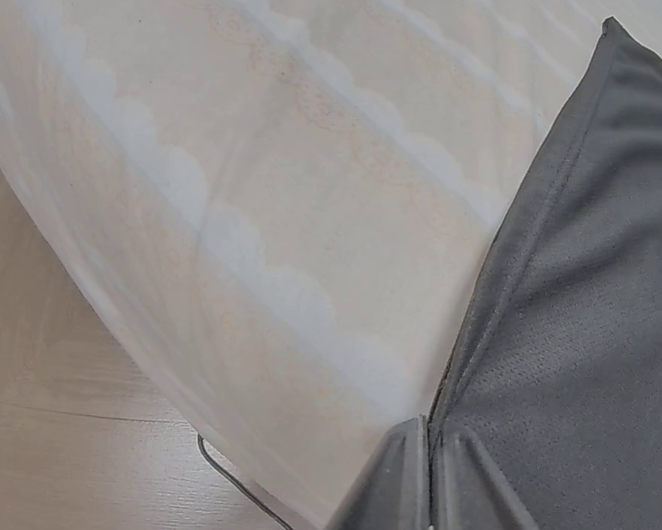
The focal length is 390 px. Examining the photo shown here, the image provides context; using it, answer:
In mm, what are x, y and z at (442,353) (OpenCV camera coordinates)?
(33, 27, 114)

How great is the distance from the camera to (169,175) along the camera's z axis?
0.13m

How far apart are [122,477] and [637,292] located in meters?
0.53

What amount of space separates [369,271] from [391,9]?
153 millimetres

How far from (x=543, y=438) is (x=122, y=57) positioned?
0.648 ft

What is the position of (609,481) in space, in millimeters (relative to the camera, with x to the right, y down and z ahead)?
(85, 74, 98)

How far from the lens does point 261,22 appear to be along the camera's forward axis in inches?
6.05

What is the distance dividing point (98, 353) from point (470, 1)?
0.54 metres

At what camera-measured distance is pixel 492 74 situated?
0.18m

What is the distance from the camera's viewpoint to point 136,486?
16.69 inches

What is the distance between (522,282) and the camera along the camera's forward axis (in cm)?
12.2

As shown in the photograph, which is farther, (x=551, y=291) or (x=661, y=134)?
(x=661, y=134)

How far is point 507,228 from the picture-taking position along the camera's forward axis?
0.13 metres

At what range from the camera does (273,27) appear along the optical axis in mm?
154

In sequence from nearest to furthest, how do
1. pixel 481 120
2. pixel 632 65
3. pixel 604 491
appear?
pixel 604 491 → pixel 481 120 → pixel 632 65

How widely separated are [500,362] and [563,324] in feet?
0.10

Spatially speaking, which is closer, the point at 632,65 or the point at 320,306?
the point at 320,306

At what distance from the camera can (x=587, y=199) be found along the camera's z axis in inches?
5.78

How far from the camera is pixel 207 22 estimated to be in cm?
14.8

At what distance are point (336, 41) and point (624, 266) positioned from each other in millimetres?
162

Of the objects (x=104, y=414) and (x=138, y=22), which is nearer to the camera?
(x=138, y=22)

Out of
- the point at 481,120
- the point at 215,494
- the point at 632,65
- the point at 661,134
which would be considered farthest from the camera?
the point at 215,494

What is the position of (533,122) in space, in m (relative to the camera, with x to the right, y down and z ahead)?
(0.101, -0.073, 0.173)
